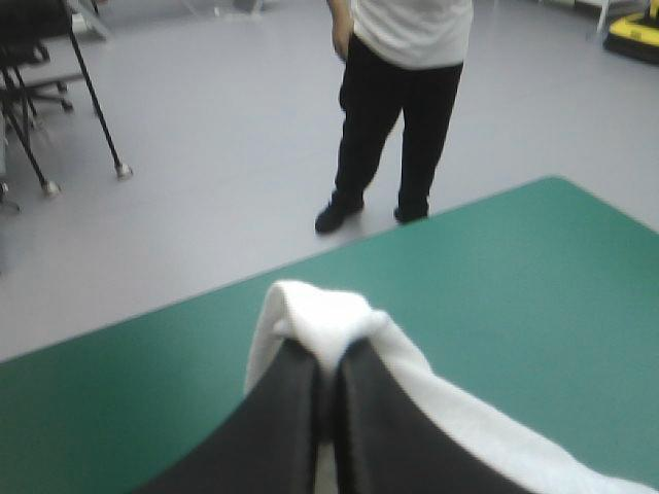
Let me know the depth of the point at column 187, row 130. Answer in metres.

3.03

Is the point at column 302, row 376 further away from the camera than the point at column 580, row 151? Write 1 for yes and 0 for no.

0

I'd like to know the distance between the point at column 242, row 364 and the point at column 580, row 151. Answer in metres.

2.46

